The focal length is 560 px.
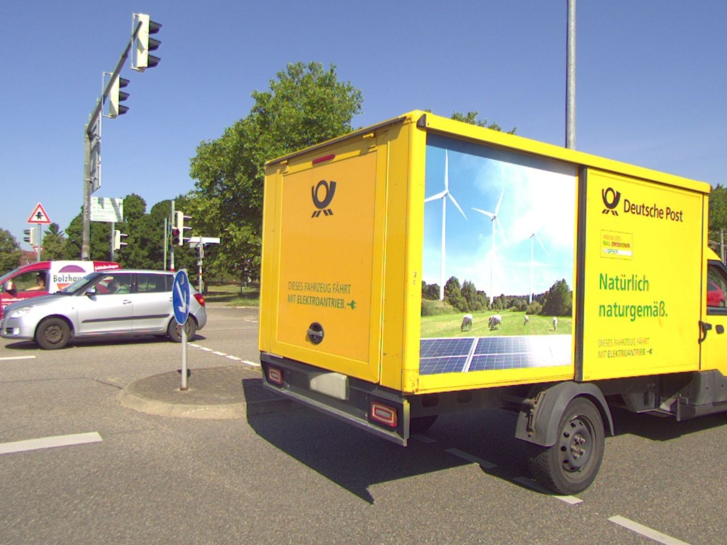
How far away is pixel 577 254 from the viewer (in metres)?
3.97

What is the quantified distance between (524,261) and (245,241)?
71.7 inches

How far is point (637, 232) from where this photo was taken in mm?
4408

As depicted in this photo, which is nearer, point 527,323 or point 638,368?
point 527,323

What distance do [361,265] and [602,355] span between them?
2159 mm

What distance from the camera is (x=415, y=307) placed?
3.12m

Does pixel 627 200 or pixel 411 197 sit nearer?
pixel 411 197

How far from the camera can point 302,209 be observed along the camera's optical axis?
2.67m

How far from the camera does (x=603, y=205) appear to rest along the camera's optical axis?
416cm

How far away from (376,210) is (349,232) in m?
0.19

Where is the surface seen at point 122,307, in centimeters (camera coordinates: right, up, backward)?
(-469, -67, -1048)

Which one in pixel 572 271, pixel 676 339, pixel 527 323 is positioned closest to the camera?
pixel 527 323

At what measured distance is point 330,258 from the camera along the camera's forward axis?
2774mm

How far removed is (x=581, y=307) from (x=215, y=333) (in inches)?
97.7

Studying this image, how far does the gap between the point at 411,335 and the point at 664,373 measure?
277 cm

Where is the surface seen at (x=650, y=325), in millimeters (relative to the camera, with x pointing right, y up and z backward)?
(2152, -384, -4513)

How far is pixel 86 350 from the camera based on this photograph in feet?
29.6

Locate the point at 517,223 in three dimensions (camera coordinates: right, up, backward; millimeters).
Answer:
(940, 294, -3574)

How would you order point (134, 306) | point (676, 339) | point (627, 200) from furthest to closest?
point (134, 306), point (676, 339), point (627, 200)

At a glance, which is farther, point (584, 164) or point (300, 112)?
point (584, 164)

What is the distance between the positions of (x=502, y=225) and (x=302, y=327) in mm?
1476

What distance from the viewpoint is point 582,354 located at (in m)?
4.01

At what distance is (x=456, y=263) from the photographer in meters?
3.32
